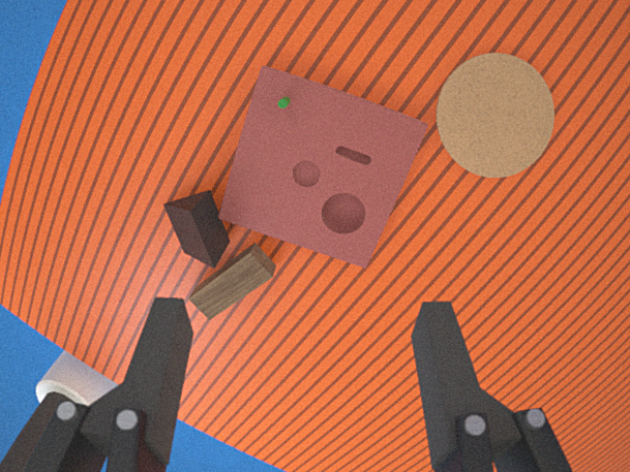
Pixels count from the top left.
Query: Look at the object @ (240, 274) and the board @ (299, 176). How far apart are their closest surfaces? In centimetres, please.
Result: 1.5cm
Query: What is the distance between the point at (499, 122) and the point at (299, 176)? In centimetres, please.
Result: 15.2cm
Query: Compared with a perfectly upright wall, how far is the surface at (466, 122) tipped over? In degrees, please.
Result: 90 degrees
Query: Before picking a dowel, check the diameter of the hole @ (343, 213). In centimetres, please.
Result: 3.3cm
